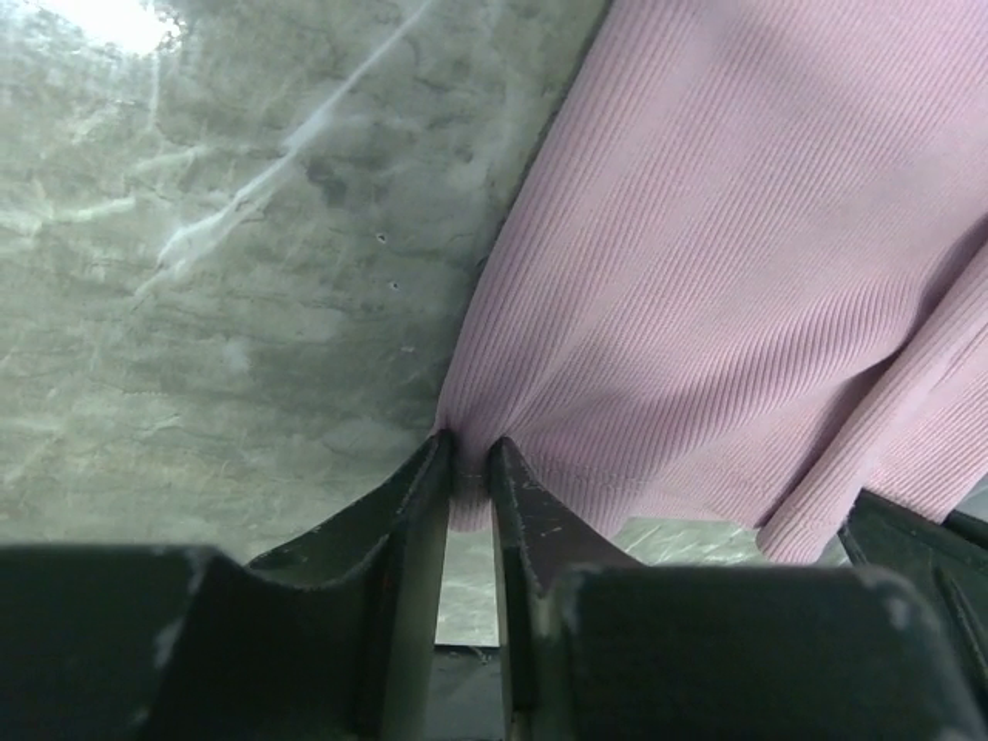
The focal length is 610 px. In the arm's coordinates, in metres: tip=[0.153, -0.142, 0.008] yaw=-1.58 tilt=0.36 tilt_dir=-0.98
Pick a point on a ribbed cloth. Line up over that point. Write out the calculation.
Ribbed cloth: at (729, 315)
Where the gripper would land: (467, 446)
Offset right in the image ≈ 0.063 m
Offset up in the image ≈ 0.031 m
Image right, in the arm's axes = (cos(yaw), sin(yaw)) = (cos(-1.58), sin(-1.58)) = (-0.009, -1.000)
Image up, in the arm's axes = (-sin(yaw), cos(yaw)) = (1.000, -0.009)
Move = offset right · image right + offset up · image up = 0.063 · (-0.009, -1.000) + 0.031 · (1.000, -0.009) = (0.030, -0.063) m
Goal = tip + move = (0.153, -0.142) + (0.030, -0.063) = (0.183, -0.205) m
Length of the move = √(0.030² + (-0.063)²) = 0.070 m
Already lined up (within 0.02 m)? 0.070 ≥ 0.02, so no
